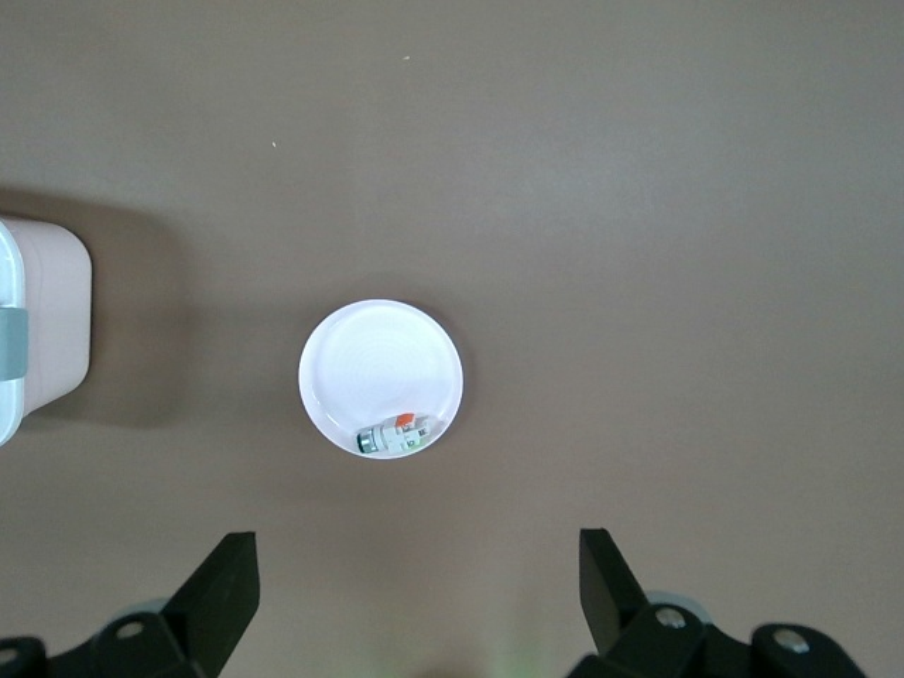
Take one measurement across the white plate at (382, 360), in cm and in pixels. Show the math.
Real size ≈ 18.1 cm
Edges: (324, 435), (435, 324)
Size in the image = √((435 - 324)² + (435 - 324)²) = 157 px
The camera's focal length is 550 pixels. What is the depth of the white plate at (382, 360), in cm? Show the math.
Distance = focal length × real size / size in the image = 550 × 18.1 / 157 = 63.4 cm
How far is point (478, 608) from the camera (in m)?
0.68
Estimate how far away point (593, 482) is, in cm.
64.4
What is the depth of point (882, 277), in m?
0.59
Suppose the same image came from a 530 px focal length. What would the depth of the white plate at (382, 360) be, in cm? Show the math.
Distance = focal length × real size / size in the image = 530 × 18.1 / 157 = 61.1 cm
